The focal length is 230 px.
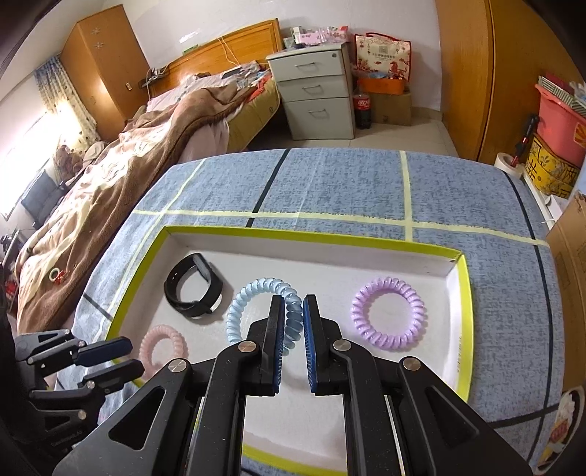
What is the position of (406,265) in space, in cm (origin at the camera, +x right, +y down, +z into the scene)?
(8.5, 1.4, 15.0)

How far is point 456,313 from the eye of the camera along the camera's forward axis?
117mm

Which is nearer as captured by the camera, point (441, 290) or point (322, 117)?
point (441, 290)

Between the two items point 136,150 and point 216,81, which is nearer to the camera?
point 136,150

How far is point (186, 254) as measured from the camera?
0.23m

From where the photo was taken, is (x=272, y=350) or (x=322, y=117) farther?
(x=322, y=117)

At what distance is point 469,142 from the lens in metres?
0.71

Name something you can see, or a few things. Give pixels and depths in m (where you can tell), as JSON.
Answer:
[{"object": "black wristband", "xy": [192, 289], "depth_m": 0.197}, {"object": "pink coil band", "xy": [161, 344]}, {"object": "bed", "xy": [128, 165], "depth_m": 0.618}, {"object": "light blue coil band", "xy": [253, 304]}, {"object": "purple coil band", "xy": [388, 313]}]

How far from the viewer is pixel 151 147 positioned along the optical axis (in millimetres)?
758

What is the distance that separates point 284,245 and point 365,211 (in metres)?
0.09

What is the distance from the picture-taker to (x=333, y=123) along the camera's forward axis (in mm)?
1143

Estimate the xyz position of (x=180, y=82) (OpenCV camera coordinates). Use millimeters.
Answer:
(-996, -1458, 1432)

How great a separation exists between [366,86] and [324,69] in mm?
354

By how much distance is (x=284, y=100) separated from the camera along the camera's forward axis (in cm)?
108.4

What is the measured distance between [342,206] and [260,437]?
209 mm

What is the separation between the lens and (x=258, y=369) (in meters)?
0.07

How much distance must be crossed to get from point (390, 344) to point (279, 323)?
3.23 inches

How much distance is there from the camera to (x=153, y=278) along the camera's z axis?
0.21 metres
